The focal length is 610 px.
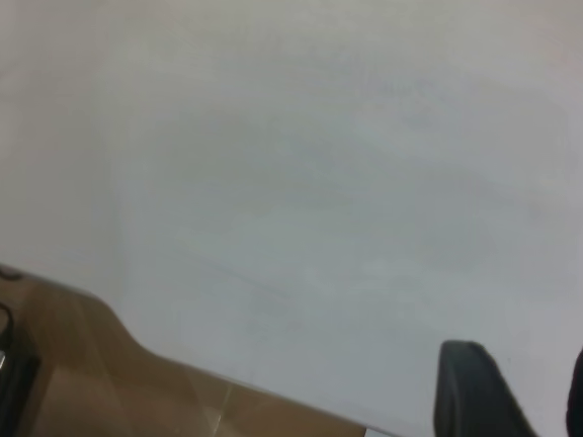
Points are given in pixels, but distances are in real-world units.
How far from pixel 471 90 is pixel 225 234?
219 mm

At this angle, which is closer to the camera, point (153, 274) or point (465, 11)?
point (153, 274)

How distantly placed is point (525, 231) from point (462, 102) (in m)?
0.110

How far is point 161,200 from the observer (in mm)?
444

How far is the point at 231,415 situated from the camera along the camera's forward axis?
145.4cm

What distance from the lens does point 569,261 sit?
1.419ft

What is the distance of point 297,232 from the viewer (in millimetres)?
437

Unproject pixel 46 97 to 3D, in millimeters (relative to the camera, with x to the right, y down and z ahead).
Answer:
(-187, -92, 472)

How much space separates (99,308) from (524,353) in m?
0.289

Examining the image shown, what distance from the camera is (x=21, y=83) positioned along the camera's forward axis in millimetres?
476

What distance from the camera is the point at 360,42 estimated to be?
494 millimetres

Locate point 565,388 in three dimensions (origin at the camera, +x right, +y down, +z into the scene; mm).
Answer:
(176, 110, 402)

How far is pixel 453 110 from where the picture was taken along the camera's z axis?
0.473 metres

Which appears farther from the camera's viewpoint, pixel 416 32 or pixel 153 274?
pixel 416 32

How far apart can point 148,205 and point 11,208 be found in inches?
3.81

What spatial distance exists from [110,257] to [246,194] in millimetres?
105

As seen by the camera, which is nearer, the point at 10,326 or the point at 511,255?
the point at 511,255

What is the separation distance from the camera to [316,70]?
0.484m

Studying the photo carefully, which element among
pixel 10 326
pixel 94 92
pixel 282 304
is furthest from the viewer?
pixel 10 326

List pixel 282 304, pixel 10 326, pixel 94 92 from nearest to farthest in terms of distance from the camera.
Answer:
pixel 282 304, pixel 94 92, pixel 10 326

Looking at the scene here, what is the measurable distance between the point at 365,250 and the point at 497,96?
0.162 metres

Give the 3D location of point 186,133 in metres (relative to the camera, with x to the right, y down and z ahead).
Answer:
(-0.079, -0.064, 0.463)

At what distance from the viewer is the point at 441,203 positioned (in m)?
0.446
